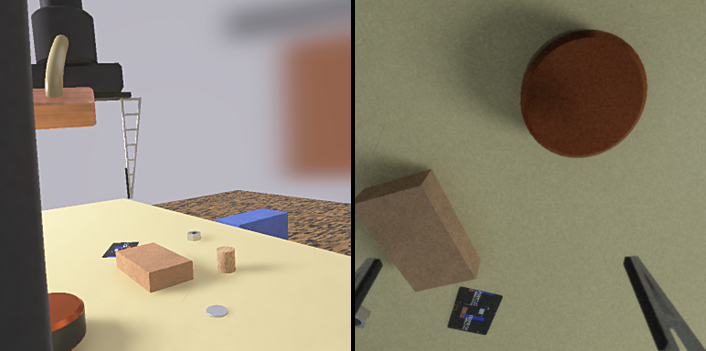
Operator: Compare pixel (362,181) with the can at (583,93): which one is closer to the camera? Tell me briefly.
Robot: The can at (583,93) is closest.
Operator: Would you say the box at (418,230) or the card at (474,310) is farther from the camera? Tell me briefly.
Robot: That's the card.
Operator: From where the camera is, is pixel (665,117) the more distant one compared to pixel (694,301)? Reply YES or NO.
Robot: NO
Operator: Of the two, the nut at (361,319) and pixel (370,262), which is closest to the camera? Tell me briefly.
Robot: The nearer one is pixel (370,262).
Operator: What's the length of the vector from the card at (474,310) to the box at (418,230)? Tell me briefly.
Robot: That's roughly 6.3 in.
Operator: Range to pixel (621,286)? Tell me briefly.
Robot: About 12.8 in from the camera.
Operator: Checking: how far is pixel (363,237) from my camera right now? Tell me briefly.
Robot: That's 11.2 in.
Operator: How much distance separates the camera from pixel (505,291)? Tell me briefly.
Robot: The camera is 12.9 in from pixel (505,291).
